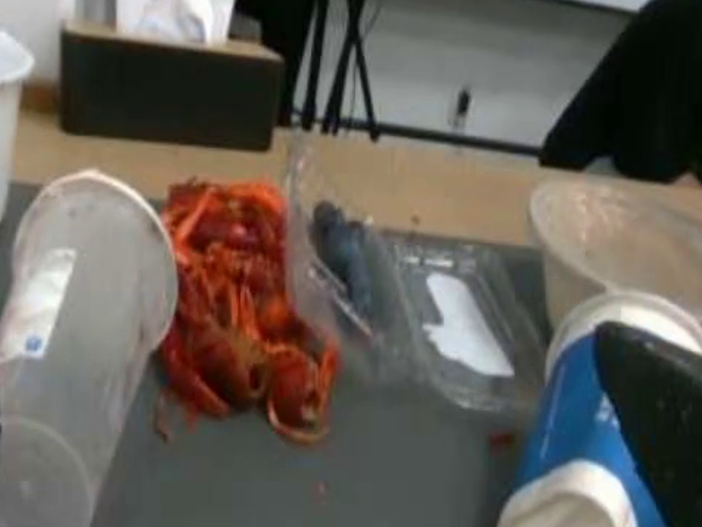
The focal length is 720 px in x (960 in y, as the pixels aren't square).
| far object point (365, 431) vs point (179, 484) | point (365, 431) |
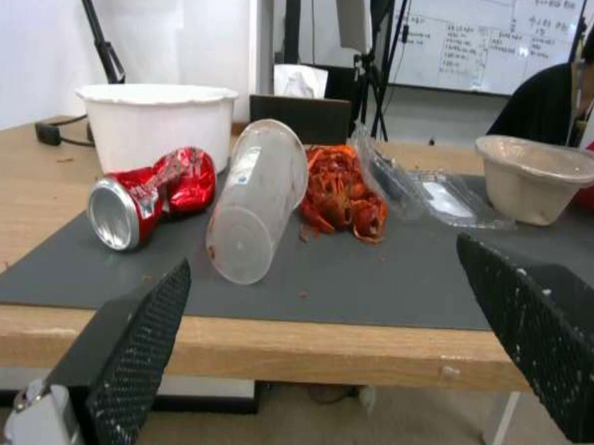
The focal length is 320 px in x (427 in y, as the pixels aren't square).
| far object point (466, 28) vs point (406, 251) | point (466, 28) |
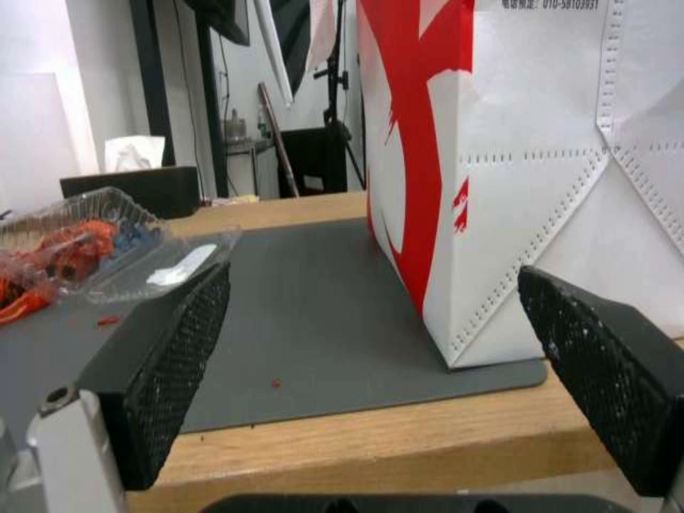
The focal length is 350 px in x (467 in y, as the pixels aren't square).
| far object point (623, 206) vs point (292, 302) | point (292, 302) |
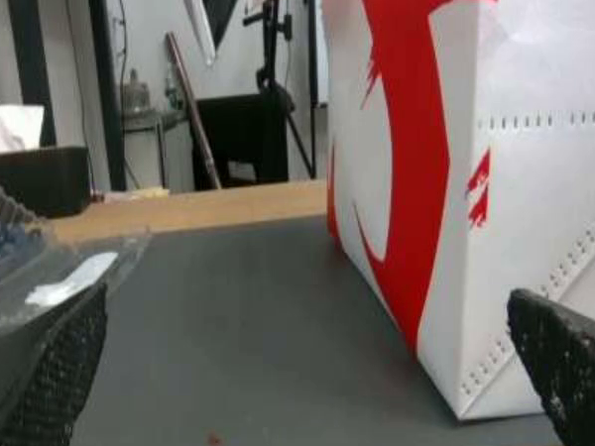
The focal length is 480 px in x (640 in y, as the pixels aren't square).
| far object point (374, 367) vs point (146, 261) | point (146, 261) |
